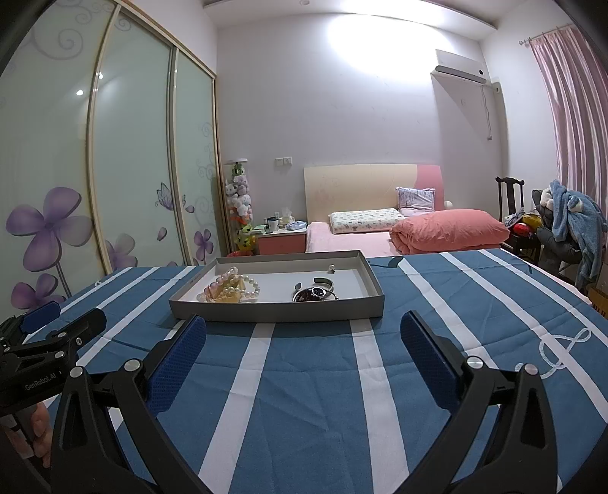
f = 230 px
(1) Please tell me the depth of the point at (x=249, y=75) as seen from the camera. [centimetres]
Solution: 201.9 cm
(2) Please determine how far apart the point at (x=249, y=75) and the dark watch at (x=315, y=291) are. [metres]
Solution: 2.623 m
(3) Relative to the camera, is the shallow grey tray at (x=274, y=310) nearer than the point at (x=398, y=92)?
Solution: yes
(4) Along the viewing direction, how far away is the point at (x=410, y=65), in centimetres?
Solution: 186.6 cm
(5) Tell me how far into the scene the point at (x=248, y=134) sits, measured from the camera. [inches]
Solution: 86.9 in
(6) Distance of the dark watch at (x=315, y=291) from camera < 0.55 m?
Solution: yes
